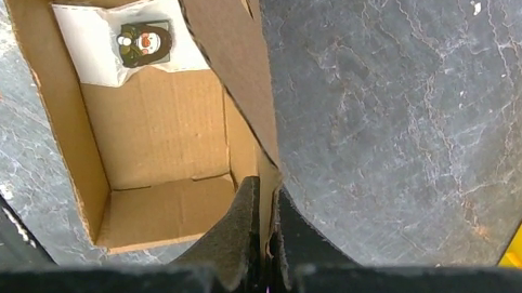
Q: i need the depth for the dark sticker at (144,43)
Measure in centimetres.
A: Roughly 23.5 centimetres.
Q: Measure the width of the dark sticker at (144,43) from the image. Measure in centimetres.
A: Roughly 2.9 centimetres.
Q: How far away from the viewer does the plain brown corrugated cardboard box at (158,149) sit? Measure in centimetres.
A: Roughly 28.9 centimetres.
